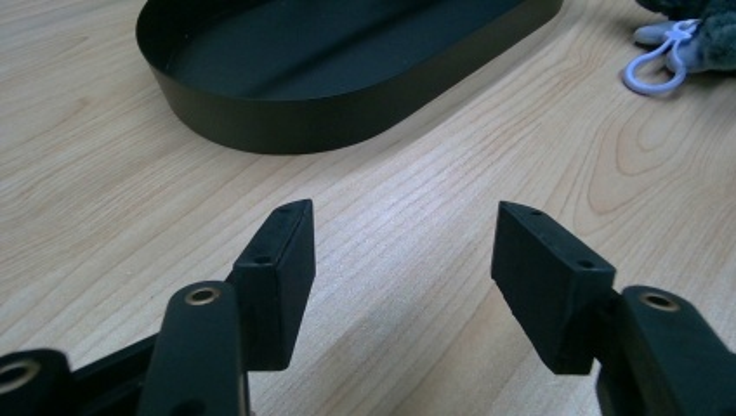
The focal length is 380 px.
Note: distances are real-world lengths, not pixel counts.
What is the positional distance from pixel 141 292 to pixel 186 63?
139 millimetres

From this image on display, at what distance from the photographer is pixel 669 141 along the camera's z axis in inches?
7.12

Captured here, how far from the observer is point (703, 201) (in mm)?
159

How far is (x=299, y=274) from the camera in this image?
86 millimetres

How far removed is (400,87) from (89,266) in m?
0.145

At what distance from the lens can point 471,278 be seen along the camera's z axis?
139 millimetres

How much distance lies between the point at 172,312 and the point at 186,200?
0.359 feet

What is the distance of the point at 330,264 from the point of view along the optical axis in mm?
142

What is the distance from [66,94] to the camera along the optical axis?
0.662 feet

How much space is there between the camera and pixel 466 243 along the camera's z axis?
0.147 metres

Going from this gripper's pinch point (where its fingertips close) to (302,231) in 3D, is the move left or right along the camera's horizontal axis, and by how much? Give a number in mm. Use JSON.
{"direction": "left", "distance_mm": 25}

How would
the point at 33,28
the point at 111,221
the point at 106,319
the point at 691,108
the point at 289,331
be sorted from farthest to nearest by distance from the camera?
the point at 33,28 > the point at 691,108 > the point at 111,221 > the point at 106,319 > the point at 289,331

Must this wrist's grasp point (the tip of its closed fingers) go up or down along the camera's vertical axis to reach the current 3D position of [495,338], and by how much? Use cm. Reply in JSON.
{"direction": "down", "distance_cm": 3.6}

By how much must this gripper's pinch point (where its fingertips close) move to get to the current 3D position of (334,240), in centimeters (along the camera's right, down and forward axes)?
(-2.3, 0.5, 3.5)

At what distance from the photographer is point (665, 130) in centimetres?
18.5

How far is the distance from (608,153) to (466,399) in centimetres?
13.4

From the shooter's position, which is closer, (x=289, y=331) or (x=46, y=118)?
(x=289, y=331)

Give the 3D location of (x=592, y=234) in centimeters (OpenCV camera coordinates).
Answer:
(8.9, 1.1, 14.9)

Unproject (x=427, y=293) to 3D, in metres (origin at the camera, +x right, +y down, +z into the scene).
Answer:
(0.021, 0.031, 0.135)

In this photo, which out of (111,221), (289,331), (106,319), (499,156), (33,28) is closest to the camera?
(289,331)

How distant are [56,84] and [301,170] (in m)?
0.157

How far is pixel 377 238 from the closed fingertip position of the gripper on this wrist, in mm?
36

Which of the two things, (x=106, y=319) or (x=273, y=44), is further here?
(x=273, y=44)

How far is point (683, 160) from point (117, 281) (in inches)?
9.68

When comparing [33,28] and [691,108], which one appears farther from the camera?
[33,28]

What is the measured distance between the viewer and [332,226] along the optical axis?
152 millimetres

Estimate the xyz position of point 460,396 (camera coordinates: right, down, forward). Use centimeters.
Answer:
(2.8, 5.8, 11.5)
